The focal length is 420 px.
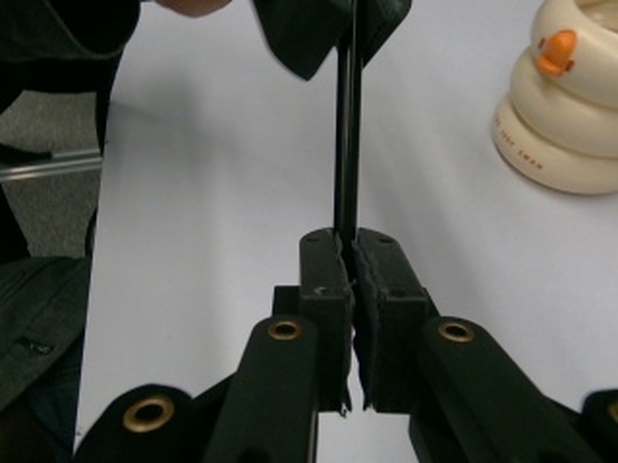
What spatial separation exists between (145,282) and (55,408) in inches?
5.61

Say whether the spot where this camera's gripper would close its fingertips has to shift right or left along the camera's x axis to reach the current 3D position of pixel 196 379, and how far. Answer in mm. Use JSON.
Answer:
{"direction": "left", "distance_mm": 63}

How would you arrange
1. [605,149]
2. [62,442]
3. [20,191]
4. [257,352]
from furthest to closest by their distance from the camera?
[20,191], [62,442], [605,149], [257,352]

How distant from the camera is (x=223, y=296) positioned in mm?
233

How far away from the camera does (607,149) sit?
0.779ft

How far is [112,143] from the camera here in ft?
0.988

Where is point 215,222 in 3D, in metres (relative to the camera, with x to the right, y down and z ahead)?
(-0.059, -0.005, 0.263)

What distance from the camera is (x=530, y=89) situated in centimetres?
24.5

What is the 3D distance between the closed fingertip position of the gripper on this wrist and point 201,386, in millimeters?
130

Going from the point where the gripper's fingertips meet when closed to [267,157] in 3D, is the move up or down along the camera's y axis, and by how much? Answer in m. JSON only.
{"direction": "up", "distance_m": 0.059}

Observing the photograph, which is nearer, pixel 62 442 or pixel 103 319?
pixel 103 319

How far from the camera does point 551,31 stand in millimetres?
220

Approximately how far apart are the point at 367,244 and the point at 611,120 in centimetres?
20.4

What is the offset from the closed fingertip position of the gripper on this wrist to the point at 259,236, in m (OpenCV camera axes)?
(-0.037, -0.004, 0.144)

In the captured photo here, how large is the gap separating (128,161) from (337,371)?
0.865ft

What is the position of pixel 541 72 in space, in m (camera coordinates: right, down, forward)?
(0.132, -0.090, 0.239)

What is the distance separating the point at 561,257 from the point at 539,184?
58 millimetres

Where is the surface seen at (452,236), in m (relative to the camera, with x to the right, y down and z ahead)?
(0.087, 0.003, 0.256)

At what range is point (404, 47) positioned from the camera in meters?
0.374

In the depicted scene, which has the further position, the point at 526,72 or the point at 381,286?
the point at 526,72

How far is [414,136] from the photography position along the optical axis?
0.307 metres

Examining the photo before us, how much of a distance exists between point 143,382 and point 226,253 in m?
0.083

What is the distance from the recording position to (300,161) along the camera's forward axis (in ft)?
0.961

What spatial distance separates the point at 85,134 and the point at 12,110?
269 mm

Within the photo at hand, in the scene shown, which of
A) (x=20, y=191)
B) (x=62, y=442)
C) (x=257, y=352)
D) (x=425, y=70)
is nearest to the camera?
(x=257, y=352)

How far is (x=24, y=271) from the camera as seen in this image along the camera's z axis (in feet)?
1.015

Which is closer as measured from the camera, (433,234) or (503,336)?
(503,336)
